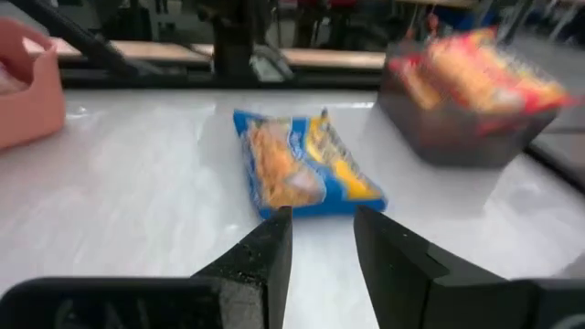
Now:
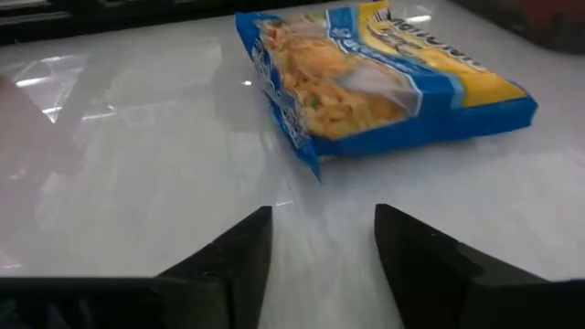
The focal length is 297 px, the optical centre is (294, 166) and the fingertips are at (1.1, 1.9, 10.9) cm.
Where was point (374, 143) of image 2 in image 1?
[299, 213]
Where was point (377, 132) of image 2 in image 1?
[301, 208]
